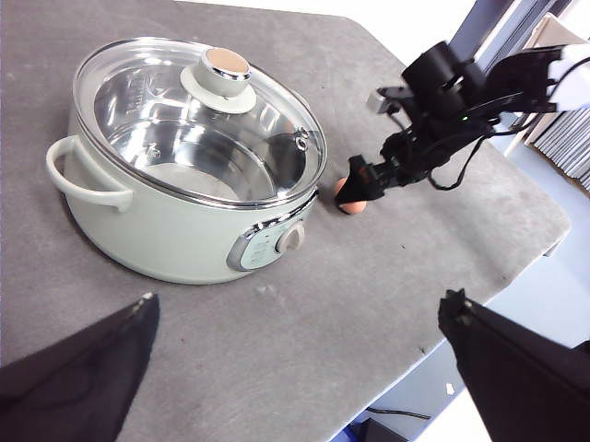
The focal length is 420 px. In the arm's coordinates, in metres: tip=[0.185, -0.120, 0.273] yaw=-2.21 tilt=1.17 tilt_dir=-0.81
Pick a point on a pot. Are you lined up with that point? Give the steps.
Pot: pixel (189, 160)
Going straight down, the gripper lands: below the image
Offset right in the image ≈ -0.055 m
Offset up in the image ≈ 0.348 m
Image right, in the arm's axes = (cos(yaw), sin(yaw)) = (cos(-2.21), sin(-2.21)) = (-0.597, -0.803)
Image up, in the arm's axes = (-sin(yaw), cos(yaw)) = (0.803, -0.597)
Move = offset right · image right + offset up · image up = -0.055 · (-0.597, -0.803) + 0.348 · (0.803, -0.597) = (0.312, -0.164) m
Target = tip + move = (0.185, -0.120) + (0.312, -0.164) = (0.497, -0.284) m
Distance to move = √(0.312² + (-0.164)²) = 0.352 m
Lined up (within 0.02 m)? 0.352 ≥ 0.02, so no
